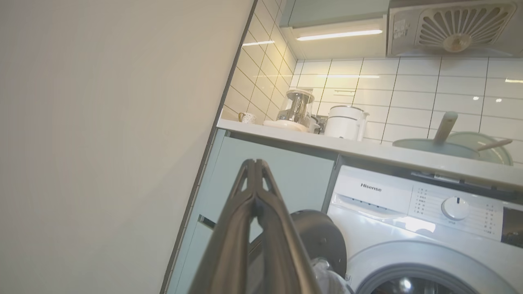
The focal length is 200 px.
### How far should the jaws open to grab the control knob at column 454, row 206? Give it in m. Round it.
0.06 m

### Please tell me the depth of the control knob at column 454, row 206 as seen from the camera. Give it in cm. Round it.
47 cm

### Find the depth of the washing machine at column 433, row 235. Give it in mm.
467 mm

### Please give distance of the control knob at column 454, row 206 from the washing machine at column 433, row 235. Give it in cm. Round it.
9 cm

